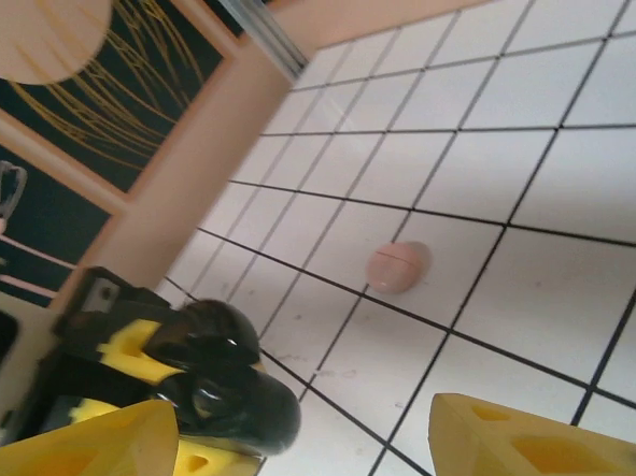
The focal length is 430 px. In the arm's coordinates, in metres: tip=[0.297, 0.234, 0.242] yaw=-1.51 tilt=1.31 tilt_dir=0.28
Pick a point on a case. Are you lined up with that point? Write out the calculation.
Case: at (232, 392)
Where the gripper would land if lowered vertically: below the image
Gap right in the image ≈ -0.025 m
Gap up in the image ≈ 0.015 m
Image right, in the arm's axes = (cos(yaw), sin(yaw)) = (cos(-1.51), sin(-1.51)) = (0.061, -0.998)
Image up, in the arm's axes = (-sin(yaw), cos(yaw)) = (0.998, 0.061)
Move = gap right × image right + gap up × image up = -0.025 × (0.061, -0.998) + 0.015 × (0.998, 0.061) = (0.013, 0.026) m
Goal = tip + move = (0.297, 0.234) + (0.013, 0.026) = (0.310, 0.260) m
Length of the move = √(0.013² + 0.026²) = 0.029 m
Lined up (within 0.02 m)? 0.029 ≥ 0.02, so no
